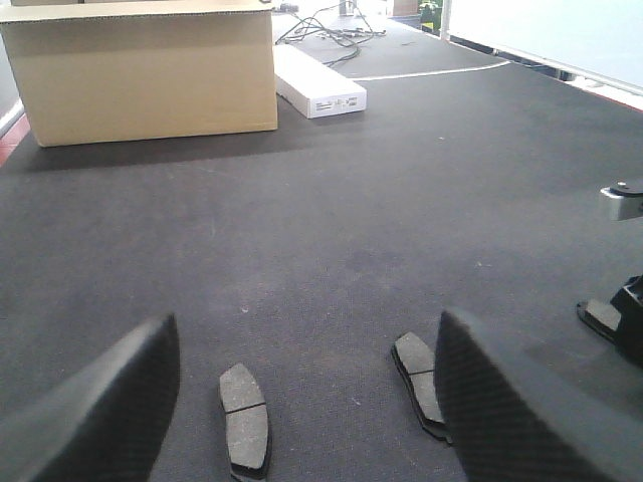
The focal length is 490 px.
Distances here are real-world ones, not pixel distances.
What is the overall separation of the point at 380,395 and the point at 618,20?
1.13m

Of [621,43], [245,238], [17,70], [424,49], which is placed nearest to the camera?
[245,238]

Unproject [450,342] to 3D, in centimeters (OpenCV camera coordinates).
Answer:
(3.2, 2.8, 11.2)

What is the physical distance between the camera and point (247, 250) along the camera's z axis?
62.1 centimetres

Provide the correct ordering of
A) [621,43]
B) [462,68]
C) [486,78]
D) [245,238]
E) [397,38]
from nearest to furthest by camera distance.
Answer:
[245,238] < [621,43] < [486,78] < [462,68] < [397,38]

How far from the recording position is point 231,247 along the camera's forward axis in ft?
2.06

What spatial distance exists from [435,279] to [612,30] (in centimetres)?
95.8

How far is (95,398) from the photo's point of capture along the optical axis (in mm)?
82

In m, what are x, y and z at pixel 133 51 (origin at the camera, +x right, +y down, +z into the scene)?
(-0.310, -0.297, 0.882)

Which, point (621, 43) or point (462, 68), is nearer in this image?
point (621, 43)

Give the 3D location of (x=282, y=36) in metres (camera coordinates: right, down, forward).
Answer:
(-0.102, -0.716, 1.944)

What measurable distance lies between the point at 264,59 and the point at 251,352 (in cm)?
63.1

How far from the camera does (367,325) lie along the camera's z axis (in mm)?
495

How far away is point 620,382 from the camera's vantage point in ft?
1.40

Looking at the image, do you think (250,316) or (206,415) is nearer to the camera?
(206,415)

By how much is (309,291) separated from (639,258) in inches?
15.36

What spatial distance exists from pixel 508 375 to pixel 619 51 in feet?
4.30

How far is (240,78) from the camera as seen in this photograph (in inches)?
37.04

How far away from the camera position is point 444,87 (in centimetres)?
125.5

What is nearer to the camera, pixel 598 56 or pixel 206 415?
pixel 206 415

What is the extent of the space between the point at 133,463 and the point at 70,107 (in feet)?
3.10

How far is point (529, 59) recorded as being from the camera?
1.44 m

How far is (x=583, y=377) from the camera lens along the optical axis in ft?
1.42
